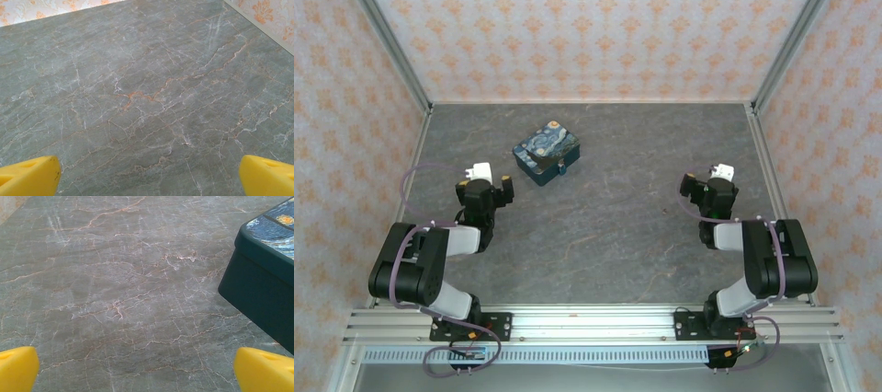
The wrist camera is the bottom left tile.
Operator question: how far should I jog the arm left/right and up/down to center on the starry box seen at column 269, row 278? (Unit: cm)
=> It needs 9.8 cm right and 1.2 cm up.
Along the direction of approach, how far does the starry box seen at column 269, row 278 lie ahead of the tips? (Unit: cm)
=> 6.5 cm more.
